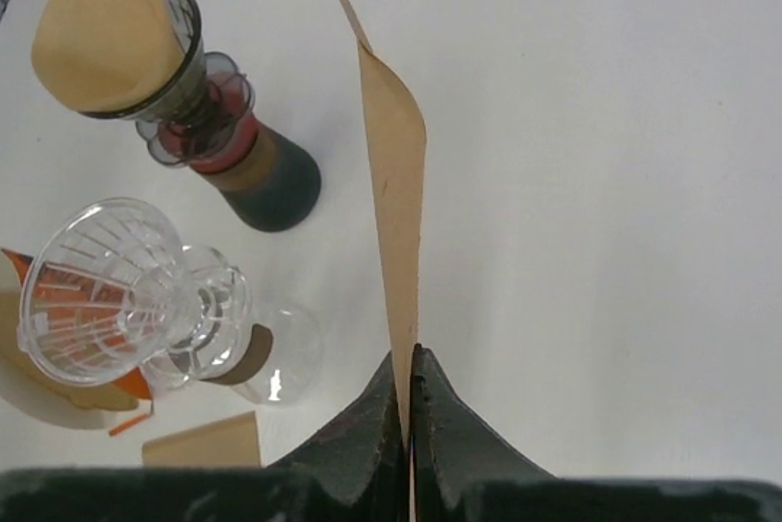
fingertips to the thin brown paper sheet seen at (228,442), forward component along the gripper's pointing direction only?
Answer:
around 12.8 cm
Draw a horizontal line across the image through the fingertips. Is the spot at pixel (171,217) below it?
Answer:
no
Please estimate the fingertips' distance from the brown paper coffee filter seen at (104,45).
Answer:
around 30.9 cm
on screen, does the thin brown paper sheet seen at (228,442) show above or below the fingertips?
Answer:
below
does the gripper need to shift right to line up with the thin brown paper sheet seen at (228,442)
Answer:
no
